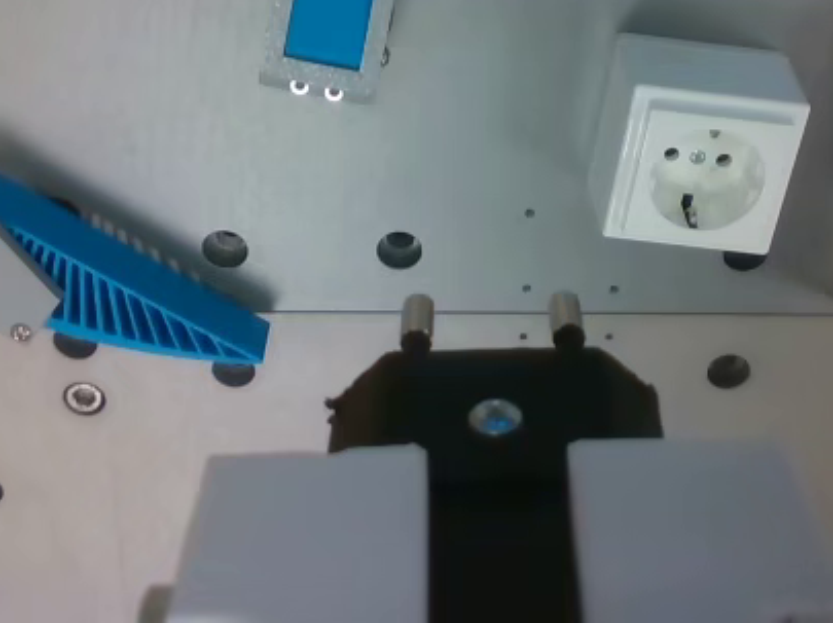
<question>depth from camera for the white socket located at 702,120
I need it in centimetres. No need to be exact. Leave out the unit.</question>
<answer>42</answer>
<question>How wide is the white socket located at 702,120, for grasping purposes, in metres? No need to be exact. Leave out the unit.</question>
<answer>0.07</answer>
